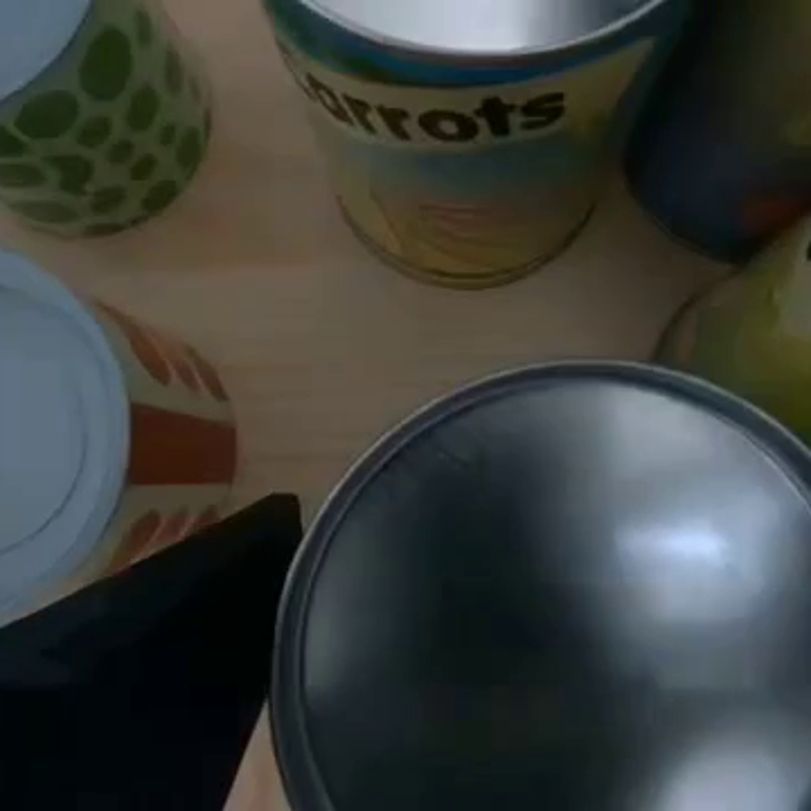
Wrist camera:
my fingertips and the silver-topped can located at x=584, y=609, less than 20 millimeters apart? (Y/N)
N

